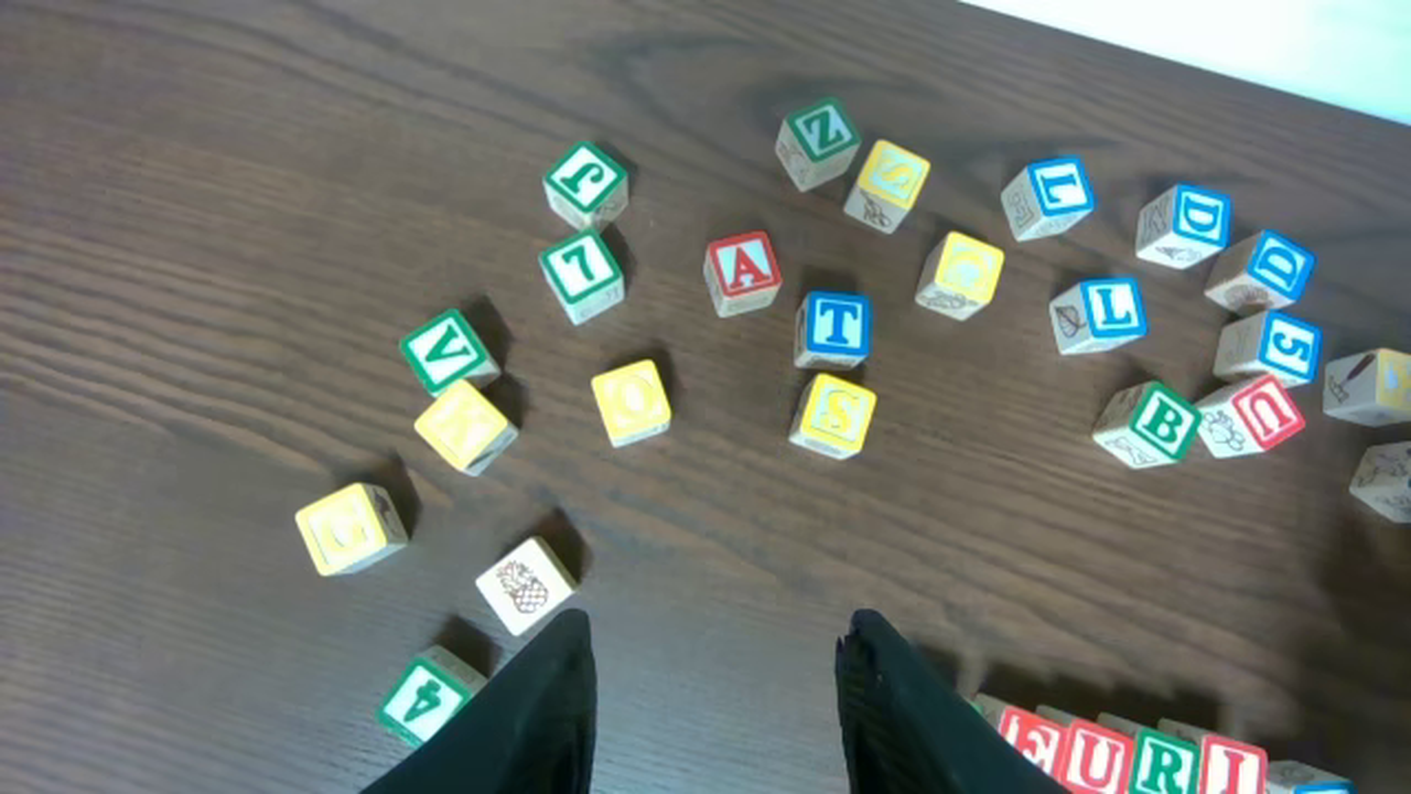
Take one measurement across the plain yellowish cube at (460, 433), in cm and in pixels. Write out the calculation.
Actual span ≈ 3.0 cm
Edge pixels: (440, 454), (490, 404)
Span in the image = √((490 − 440)² + (454 − 404)²) = 71 px
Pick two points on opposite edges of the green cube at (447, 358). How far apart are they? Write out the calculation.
Actual span ≈ 3.1 cm
Edge pixels: (418, 378), (477, 339)
Span in the image = √((477 − 418)² + (378 − 339)²) = 71 px
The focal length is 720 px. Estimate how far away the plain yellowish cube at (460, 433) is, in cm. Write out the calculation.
Distance from the camera = focal length × actual span / span in the image = 720 × 3.0 / 71 = 30.4 cm
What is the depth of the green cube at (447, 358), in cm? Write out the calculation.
Distance from the camera = focal length × actual span / span in the image = 720 × 3.1 / 71 = 31.4 cm
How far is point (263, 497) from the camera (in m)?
0.33
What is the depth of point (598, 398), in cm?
32.3
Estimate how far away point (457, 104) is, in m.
0.38
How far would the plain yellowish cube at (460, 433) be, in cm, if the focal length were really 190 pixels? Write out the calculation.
Distance from the camera = focal length × actual span / span in the image = 190 × 3.0 / 71 = 8.0 cm
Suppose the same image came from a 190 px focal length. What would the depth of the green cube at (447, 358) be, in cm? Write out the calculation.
Distance from the camera = focal length × actual span / span in the image = 190 × 3.1 / 71 = 8.3 cm
